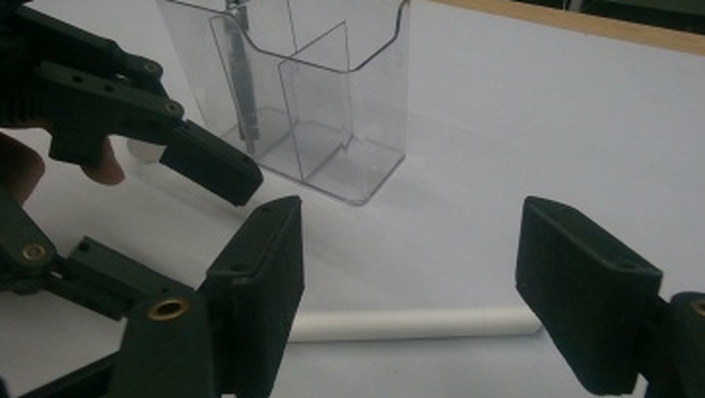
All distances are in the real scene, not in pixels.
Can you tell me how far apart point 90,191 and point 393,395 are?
0.226 m

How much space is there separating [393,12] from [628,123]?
19.6cm

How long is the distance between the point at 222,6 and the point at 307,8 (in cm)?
5.5

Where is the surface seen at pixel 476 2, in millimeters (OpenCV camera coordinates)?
(151, -238, 506)

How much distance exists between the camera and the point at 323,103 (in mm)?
207

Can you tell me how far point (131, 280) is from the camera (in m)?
0.124

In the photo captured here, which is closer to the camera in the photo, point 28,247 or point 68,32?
point 28,247

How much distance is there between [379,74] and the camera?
0.206 metres

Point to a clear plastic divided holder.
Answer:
(288, 74)

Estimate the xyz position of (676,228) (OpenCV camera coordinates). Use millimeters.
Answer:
(178, 16, 225)

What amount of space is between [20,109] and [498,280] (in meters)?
0.214

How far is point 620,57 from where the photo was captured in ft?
1.188

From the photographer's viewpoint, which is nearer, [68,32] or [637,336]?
[637,336]

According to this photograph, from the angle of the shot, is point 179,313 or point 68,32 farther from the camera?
point 68,32

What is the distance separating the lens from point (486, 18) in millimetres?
431

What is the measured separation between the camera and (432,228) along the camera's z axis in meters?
0.235

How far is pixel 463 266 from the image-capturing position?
21.5 centimetres

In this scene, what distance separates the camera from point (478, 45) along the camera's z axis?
0.390 meters
